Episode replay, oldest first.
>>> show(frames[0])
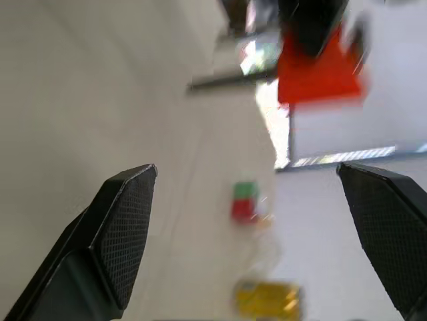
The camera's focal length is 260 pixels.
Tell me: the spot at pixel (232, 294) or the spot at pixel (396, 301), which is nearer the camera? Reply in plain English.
When the spot at pixel (232, 294) and the spot at pixel (396, 301) are compared by distance to the camera, the closer is the spot at pixel (396, 301).
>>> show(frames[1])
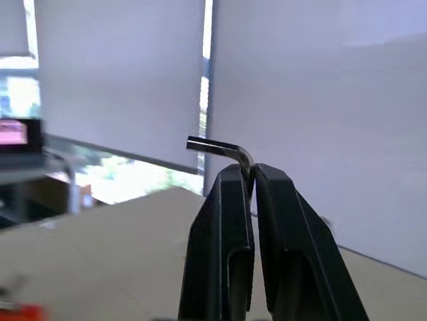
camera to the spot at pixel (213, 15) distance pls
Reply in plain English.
From the lens, the spot at pixel (213, 15) is about 0.782 meters away.
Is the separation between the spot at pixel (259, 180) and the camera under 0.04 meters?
nope
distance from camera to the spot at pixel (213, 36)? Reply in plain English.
The spot at pixel (213, 36) is at a depth of 0.795 meters.
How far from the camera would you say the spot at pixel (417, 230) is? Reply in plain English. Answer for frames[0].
The distance from the camera to the spot at pixel (417, 230) comes out to 0.061 meters.
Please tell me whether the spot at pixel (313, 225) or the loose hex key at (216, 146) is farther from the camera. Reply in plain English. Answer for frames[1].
Of the spot at pixel (313, 225) and the loose hex key at (216, 146), the one with the larger depth is the loose hex key at (216, 146).
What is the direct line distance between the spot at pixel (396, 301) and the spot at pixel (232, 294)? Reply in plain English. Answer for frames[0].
Straight-line distance, the spot at pixel (396, 301) to the spot at pixel (232, 294): 0.331 meters.
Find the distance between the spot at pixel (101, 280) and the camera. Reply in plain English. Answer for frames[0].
The z-distance from the camera to the spot at pixel (101, 280) is 0.062 meters.
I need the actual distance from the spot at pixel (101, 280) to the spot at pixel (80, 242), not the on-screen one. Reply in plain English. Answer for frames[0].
Measured in 3D, the distance from the spot at pixel (101, 280) to the spot at pixel (80, 242) is 0.012 meters.
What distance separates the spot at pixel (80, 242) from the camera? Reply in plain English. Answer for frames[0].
Relative to the camera, the spot at pixel (80, 242) sits at a depth of 0.057 meters.
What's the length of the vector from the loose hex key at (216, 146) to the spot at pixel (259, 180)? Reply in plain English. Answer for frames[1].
The Euclidean distance from the loose hex key at (216, 146) to the spot at pixel (259, 180) measures 0.026 meters.
